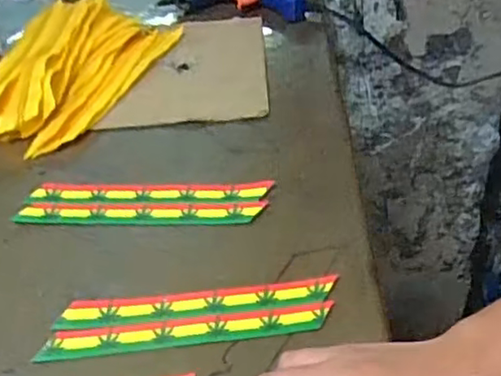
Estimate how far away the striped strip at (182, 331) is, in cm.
39.0
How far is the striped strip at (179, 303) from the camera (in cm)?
40.7
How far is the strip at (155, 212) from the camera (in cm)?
46.1
